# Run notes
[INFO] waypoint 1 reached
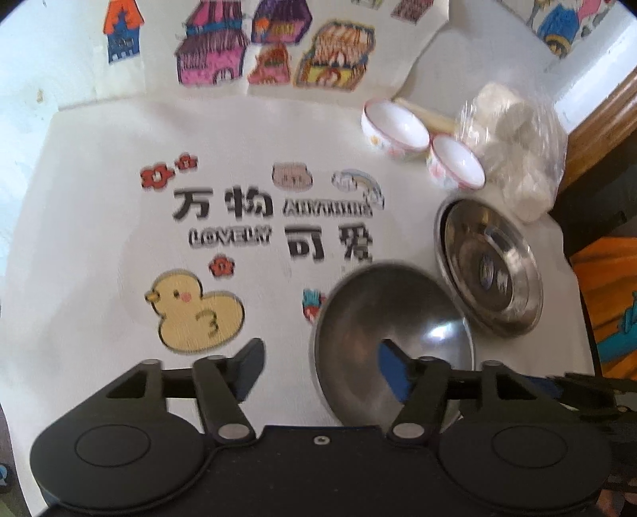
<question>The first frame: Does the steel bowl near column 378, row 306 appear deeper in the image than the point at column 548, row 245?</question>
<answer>no</answer>
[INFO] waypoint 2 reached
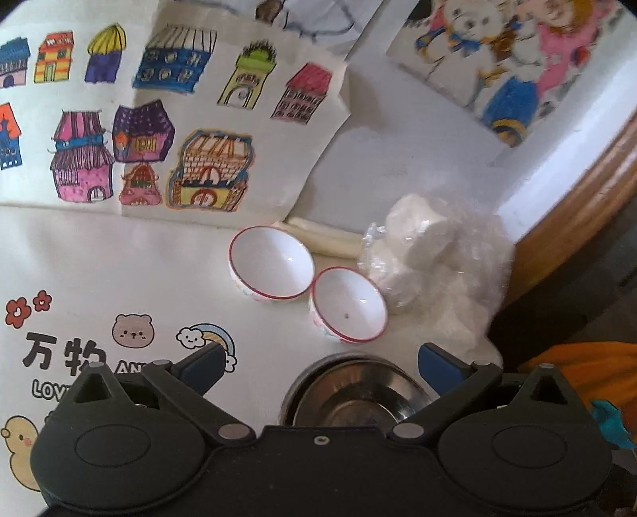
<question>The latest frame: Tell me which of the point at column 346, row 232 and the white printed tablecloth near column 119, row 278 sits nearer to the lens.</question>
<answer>Of the point at column 346, row 232 and the white printed tablecloth near column 119, row 278, the lower depth value goes to the white printed tablecloth near column 119, row 278.</answer>
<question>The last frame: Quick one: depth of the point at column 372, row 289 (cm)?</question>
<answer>In camera coordinates, the point at column 372, row 289 has a depth of 33.0cm.</answer>
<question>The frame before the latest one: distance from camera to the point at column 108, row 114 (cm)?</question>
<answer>The point at column 108, row 114 appears at a camera distance of 22.5cm.</answer>
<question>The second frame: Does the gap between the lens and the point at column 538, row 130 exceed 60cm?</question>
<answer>no</answer>
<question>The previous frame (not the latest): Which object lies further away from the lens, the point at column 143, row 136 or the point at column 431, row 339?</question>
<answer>From the camera's viewpoint, the farther of the point at column 143, row 136 and the point at column 431, row 339 is the point at column 143, row 136.</answer>
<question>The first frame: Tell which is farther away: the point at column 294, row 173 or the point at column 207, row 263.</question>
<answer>Given the point at column 294, row 173 and the point at column 207, row 263, the farther one from the lens is the point at column 294, row 173.</answer>
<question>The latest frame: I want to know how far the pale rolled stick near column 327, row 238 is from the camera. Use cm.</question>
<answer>The pale rolled stick near column 327, row 238 is at a depth of 36.3cm.</answer>
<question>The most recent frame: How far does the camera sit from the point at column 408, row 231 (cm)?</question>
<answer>The point at column 408, row 231 has a depth from the camera of 28.8cm.</answer>
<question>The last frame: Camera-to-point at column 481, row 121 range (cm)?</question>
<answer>Relative to the camera, the point at column 481, row 121 sits at a depth of 28.3cm.</answer>
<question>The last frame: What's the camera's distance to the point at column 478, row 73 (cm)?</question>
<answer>The range from the camera to the point at column 478, row 73 is 22.7cm.</answer>
